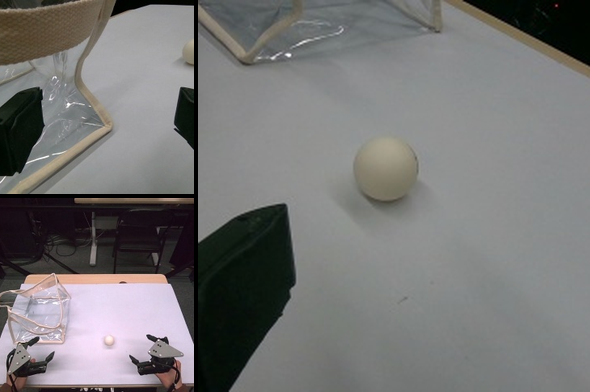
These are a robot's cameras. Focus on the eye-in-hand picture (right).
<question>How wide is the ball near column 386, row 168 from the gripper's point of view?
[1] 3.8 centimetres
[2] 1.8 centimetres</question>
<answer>1</answer>
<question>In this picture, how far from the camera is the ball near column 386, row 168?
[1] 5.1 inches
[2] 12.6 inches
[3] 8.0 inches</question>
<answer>3</answer>
